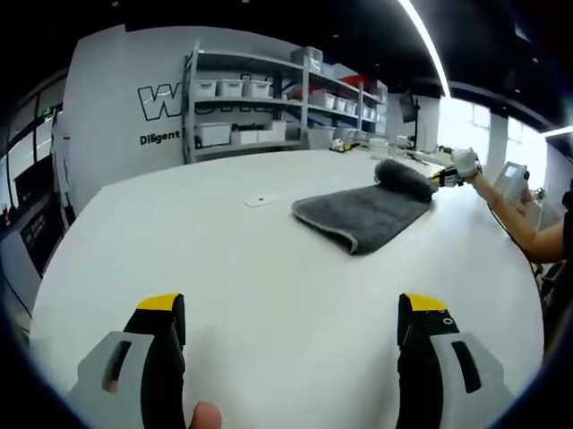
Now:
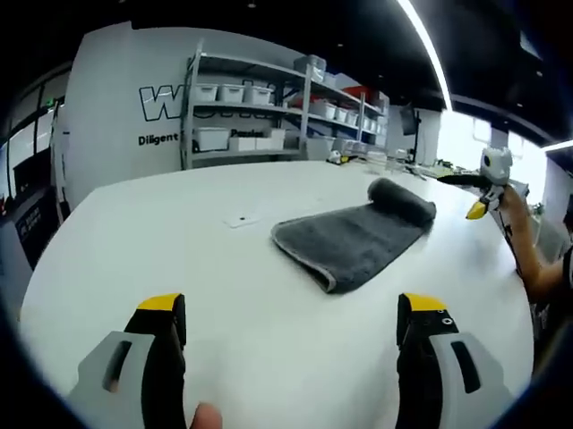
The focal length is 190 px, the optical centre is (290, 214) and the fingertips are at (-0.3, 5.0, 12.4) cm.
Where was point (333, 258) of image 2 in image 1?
[351, 226]
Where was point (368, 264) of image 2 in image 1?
[383, 230]
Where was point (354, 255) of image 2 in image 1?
[369, 223]
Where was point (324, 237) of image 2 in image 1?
[340, 210]
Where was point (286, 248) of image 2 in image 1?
[307, 219]
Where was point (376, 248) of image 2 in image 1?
[388, 218]
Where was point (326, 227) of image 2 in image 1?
[340, 203]
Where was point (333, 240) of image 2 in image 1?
[349, 213]
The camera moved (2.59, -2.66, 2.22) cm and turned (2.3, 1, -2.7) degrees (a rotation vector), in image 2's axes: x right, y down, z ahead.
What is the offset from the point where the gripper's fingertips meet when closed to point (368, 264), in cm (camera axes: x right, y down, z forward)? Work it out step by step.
Match in image 1: (383, 230)
Lens distortion: too large to triangulate
Depth ≈ 23.3 cm
Right of the camera ≈ 10.5 cm
Down from the camera ≈ 6.7 cm
From the fingertips = (right, down, depth) − fingertips = (10.5, 6.7, 23.3) − (-0.3, 5.0, 12.4) = (10.8, 1.7, 10.9) cm
Between the fingers? no
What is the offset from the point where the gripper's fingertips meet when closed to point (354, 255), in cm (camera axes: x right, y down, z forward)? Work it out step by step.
Match in image 1: (369, 223)
Lens distortion: small
Corrected for the turn = (369, 223) rotated by (-2.3, -1, 2.7) degrees = (365, 234)
Disparity in y = 234 − 255 = -21 px
Pixels from centre = 234 − 214 = 20 px
Depth = (focal length × move down − pixels from centre × move ahead) / disparity = (190 × (-2.66) − 20 × 2.22) / (-21) = (-505.4 − 44.4) / (-21) = -549.8 / (-21) = 26.2 cm
Right of the camera ≈ 9.3 cm
Down from the camera ≈ 6.0 cm
From the fingertips = (right, down, depth) − fingertips = (9.3, 6.0, 26.2) − (-0.3, 5.0, 12.4) = (9.6, 1.0, 13.8) cm
Between the fingers? no
